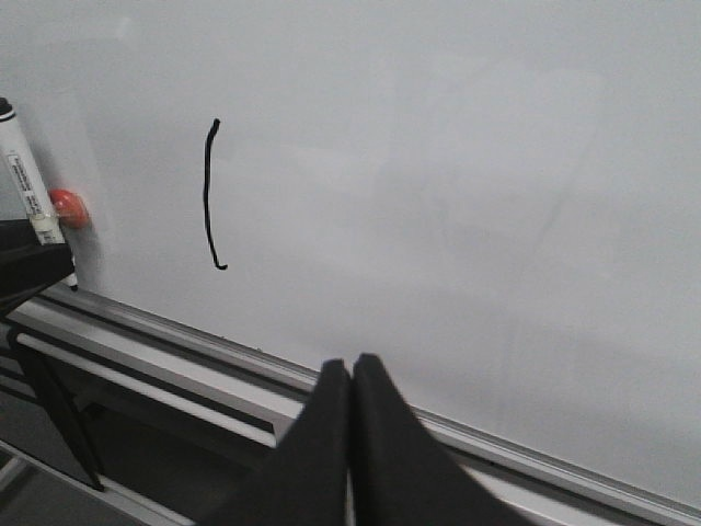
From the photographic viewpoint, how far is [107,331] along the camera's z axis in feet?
1.448

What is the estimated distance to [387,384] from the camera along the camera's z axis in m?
0.098

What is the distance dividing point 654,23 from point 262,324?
0.853 ft

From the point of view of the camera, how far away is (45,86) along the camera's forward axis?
305mm

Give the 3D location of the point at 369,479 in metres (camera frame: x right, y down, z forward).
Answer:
(0.002, 0.032, 0.075)

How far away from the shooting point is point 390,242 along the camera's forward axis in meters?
0.265

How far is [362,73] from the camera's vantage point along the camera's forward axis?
0.734 ft

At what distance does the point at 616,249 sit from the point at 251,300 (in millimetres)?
208

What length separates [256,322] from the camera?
34.5 cm

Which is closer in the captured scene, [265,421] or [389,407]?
[389,407]

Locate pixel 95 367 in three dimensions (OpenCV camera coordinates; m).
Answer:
(-0.232, 0.104, 0.484)

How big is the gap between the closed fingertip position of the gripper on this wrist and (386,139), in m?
0.144

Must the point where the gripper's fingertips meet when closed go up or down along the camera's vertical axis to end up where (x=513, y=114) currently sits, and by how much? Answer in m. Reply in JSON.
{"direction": "up", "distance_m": 0.085}

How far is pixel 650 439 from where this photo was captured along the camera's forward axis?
26.5 cm

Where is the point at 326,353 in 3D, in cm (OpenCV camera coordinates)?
(-1.7, 6.3, 33.3)

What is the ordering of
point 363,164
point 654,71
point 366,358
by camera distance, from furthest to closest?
point 363,164
point 654,71
point 366,358

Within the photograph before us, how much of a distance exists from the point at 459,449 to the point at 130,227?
25.1cm

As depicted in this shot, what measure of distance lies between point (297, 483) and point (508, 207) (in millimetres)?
182

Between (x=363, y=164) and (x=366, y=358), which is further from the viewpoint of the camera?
(x=363, y=164)

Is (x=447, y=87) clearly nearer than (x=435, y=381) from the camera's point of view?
Yes

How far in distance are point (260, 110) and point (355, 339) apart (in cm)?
14.0

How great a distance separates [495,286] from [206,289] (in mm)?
188

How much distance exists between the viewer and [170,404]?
1.507 feet

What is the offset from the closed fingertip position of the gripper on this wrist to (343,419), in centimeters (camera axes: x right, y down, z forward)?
(-0.3, -0.5, -3.1)

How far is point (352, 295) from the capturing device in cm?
29.5

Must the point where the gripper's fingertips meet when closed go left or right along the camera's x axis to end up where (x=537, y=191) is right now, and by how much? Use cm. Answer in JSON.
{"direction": "right", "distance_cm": 7.4}

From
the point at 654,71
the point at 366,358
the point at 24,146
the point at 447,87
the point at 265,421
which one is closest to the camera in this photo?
the point at 366,358
